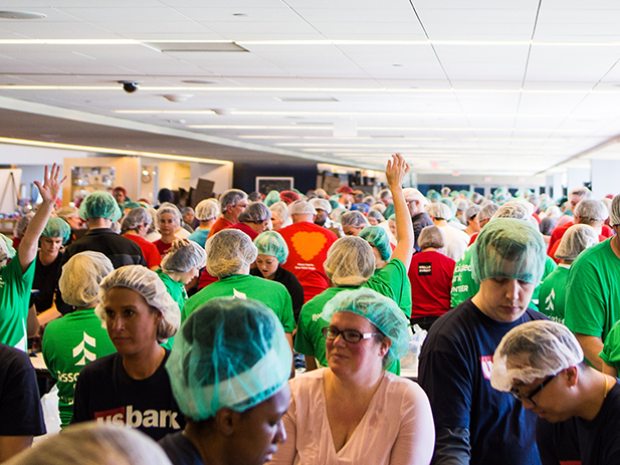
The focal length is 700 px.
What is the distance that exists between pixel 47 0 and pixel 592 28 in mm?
4062

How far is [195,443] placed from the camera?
1.46 m

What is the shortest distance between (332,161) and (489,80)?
1951 centimetres

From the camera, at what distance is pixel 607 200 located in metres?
8.43

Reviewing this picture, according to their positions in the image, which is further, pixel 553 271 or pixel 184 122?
pixel 184 122

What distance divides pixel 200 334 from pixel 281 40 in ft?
16.7

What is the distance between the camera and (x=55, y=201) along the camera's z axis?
163 inches

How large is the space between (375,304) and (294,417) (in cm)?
44

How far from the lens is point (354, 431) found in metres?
2.11

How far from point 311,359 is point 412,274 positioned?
199cm

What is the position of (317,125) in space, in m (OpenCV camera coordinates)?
(0.14, -2.13, 13.87)

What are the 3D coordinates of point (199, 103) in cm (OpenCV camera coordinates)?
(-171, -200, 1099)

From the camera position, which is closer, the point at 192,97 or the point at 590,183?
the point at 192,97

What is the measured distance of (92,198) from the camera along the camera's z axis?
18.4ft

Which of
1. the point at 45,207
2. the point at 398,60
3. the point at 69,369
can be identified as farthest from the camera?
the point at 398,60

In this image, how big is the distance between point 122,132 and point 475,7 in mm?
11495

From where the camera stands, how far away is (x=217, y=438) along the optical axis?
57.3 inches

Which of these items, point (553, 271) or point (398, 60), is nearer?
point (553, 271)

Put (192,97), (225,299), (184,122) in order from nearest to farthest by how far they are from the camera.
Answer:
(225,299), (192,97), (184,122)

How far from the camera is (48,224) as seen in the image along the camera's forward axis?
5.56m

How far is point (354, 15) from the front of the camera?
516 cm

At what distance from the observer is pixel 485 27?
547cm

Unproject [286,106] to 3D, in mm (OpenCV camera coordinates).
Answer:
(-362, -1992, 11116)
